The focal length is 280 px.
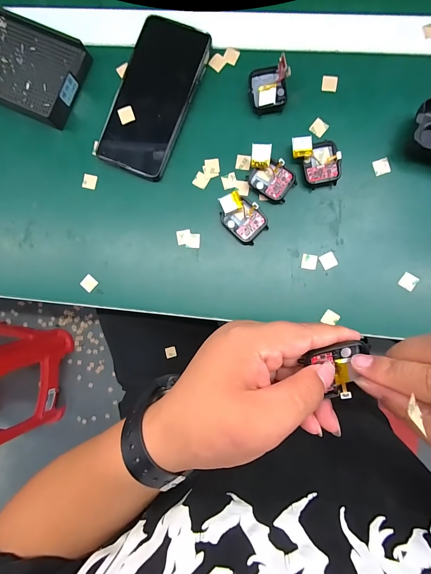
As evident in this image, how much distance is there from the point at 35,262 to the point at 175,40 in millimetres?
288

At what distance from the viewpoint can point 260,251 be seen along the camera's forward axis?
301 mm

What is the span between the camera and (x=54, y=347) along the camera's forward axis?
0.996 metres

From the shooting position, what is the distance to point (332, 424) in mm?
185

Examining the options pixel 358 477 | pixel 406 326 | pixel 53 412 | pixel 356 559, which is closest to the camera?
pixel 356 559

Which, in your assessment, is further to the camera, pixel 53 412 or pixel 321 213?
pixel 53 412

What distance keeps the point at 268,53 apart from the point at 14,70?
0.284 m

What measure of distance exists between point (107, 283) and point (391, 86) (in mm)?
372

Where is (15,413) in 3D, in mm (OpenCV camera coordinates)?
(-798, 505, 1105)

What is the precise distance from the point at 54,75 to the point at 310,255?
0.344m

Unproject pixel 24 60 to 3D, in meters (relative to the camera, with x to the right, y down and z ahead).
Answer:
(-0.213, -0.252, 0.316)

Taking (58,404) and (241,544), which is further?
(58,404)

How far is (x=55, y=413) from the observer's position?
1019 mm

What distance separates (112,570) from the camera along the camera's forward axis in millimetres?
173

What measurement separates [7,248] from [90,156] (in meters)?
0.144

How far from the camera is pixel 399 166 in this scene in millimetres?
292

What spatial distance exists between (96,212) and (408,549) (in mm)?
396

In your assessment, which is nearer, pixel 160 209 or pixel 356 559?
pixel 356 559

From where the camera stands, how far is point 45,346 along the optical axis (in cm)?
96.6

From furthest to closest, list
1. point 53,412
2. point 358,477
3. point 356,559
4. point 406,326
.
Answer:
point 53,412 > point 406,326 > point 358,477 > point 356,559

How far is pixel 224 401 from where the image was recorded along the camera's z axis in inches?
6.18

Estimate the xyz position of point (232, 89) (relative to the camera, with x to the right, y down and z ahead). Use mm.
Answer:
(18, -217, 309)

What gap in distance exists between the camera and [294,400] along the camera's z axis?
15.4cm
